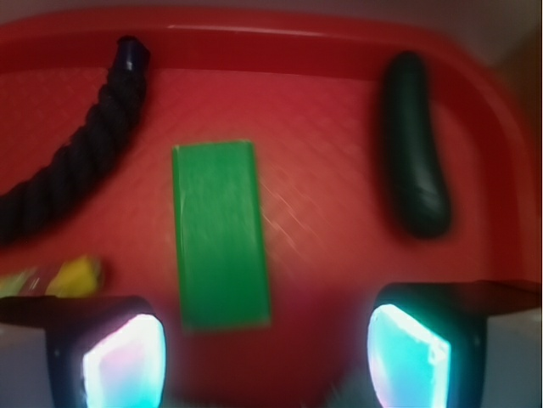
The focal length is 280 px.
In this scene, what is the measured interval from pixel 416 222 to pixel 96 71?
0.152 metres

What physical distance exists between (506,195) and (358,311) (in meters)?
0.088

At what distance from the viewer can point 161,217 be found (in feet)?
0.366

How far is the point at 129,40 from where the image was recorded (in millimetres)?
110

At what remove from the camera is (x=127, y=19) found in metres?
0.110

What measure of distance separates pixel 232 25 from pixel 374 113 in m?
0.073

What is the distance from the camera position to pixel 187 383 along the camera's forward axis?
0.103 meters

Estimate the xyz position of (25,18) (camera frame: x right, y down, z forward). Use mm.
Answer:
(-103, -84, 108)

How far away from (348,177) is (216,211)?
0.060m

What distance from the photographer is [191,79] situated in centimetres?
12.3

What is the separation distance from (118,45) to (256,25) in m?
0.058

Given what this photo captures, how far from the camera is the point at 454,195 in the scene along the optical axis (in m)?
0.124

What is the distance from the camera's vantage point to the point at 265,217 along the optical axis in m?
0.115

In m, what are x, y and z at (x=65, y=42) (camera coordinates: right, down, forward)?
(-0.083, -0.071, 0.111)

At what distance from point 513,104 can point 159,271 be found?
0.593 ft

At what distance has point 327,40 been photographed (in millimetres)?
118

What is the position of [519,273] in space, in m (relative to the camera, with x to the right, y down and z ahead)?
(0.115, 0.028, 0.111)

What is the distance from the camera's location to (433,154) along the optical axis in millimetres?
110
